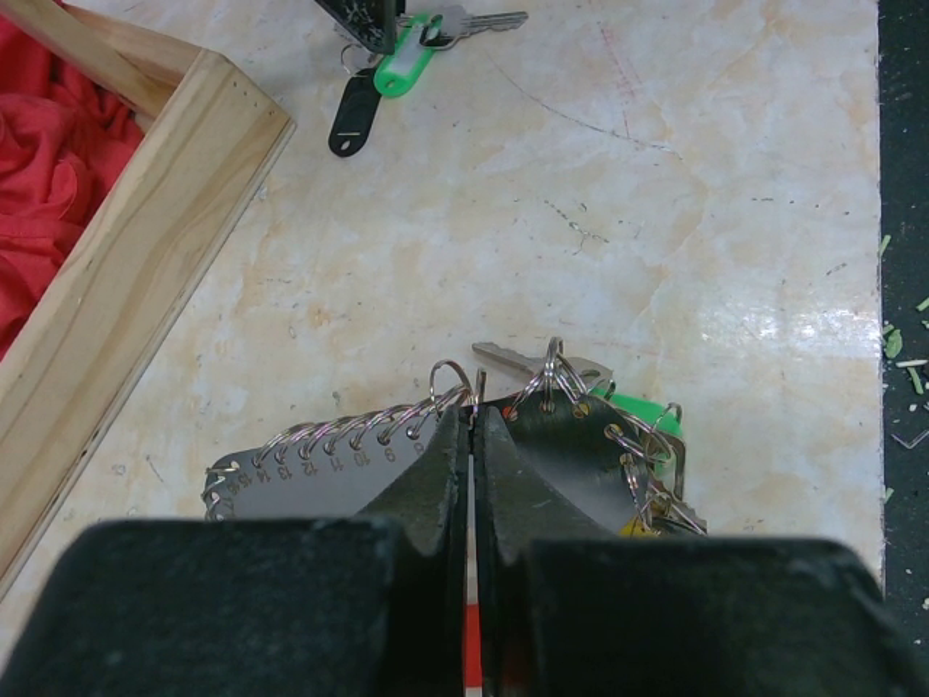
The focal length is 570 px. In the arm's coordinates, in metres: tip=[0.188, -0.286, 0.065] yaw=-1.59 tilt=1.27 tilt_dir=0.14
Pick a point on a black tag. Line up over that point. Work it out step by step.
Black tag: pixel (359, 102)
Spot straight below the gripper: (546, 453)
Error right in the picture ≈ -0.084 m
Error up in the picture ≈ 0.178 m
Picture right, in the arm's axes = (cos(yaw), sin(yaw)) = (cos(-1.59), sin(-1.59)) = (-0.019, -1.000)
Picture up, in the arm's axes = (-sin(yaw), cos(yaw)) = (1.000, -0.019)
Move = error right · picture right + error up · picture up = -0.084 · (-0.019, -1.000) + 0.178 · (1.000, -0.019) = (0.180, 0.081) m
Target = tip + move = (0.188, -0.286) + (0.180, 0.081) = (0.368, -0.205) m
Distance to move = √(0.180² + 0.081²) = 0.197 m
Already lined up (within 0.02 m)? 0.197 ≥ 0.02, so no
